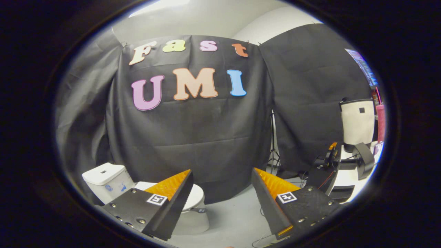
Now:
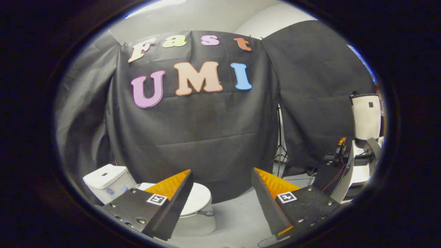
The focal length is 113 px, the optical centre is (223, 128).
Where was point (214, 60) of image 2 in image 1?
[211, 66]
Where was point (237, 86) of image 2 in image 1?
[232, 92]
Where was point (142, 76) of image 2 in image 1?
[142, 80]
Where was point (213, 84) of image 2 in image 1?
[209, 90]
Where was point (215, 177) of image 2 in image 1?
[209, 178]
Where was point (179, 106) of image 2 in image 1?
[177, 110]
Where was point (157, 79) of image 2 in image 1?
[156, 84]
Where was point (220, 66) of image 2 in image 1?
[217, 72]
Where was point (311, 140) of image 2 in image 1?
[303, 144]
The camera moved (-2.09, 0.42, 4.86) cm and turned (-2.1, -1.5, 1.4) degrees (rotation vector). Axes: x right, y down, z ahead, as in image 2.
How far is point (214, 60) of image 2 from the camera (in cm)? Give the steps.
In image 1: (211, 66)
Lens distortion: too large to triangulate
Depth by eye ≈ 79.7 cm
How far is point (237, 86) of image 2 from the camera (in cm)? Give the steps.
In image 1: (232, 92)
Lens distortion: too large to triangulate
Depth by eye ≈ 86.3 cm
